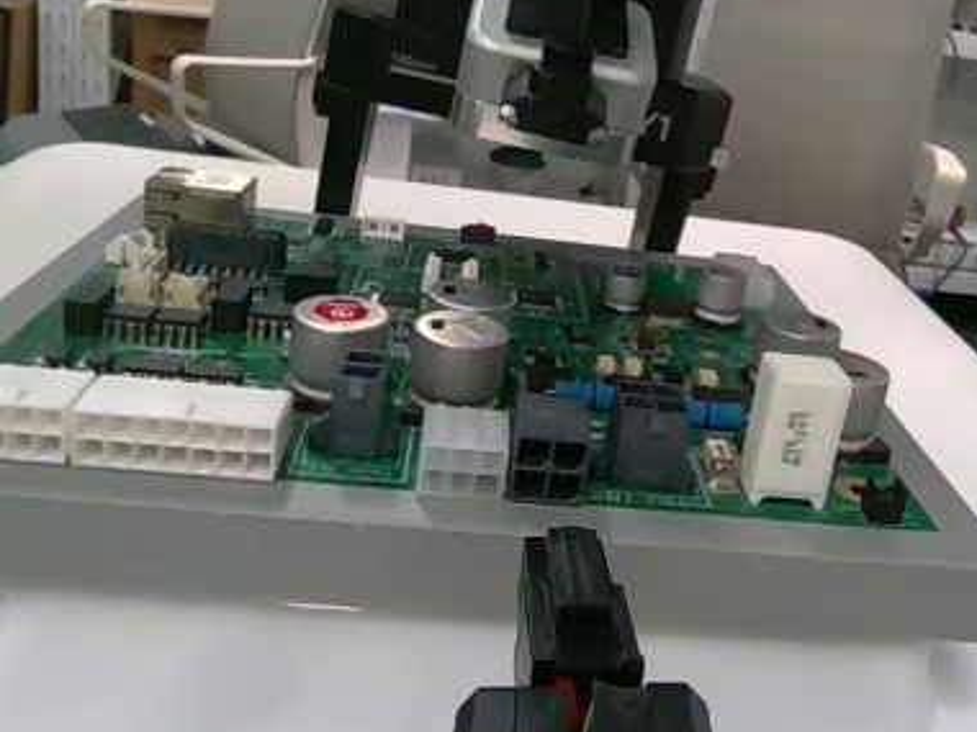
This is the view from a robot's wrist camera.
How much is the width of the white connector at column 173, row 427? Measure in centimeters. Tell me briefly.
Probably around 1.5 cm.
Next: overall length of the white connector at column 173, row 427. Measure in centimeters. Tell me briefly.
Approximately 3.2 cm.
